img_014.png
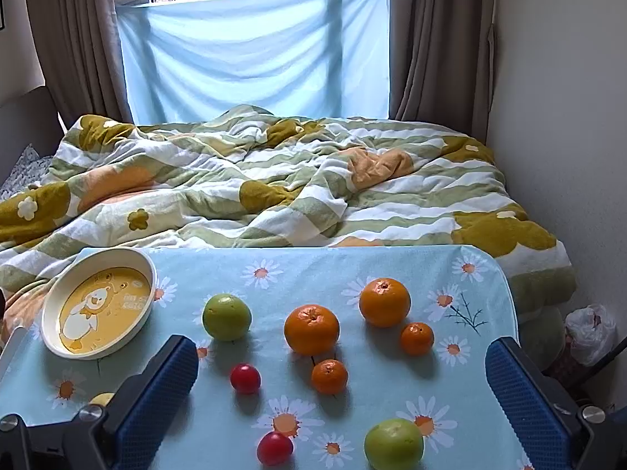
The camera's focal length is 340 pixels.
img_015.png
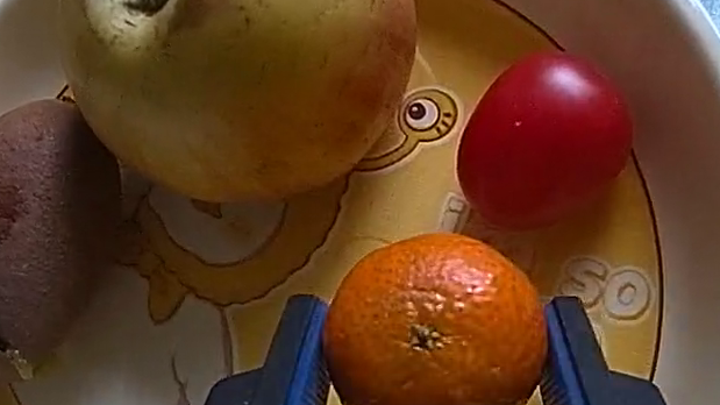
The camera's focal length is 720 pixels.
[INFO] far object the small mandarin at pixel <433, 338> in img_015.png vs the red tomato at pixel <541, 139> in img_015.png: the red tomato
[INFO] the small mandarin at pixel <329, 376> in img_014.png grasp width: 37mm
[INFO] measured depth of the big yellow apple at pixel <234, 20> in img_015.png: 109mm
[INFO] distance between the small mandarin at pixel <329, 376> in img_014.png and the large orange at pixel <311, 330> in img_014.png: 52mm
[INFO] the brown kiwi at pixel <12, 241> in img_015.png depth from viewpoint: 125mm
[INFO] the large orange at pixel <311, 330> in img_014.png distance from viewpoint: 340mm
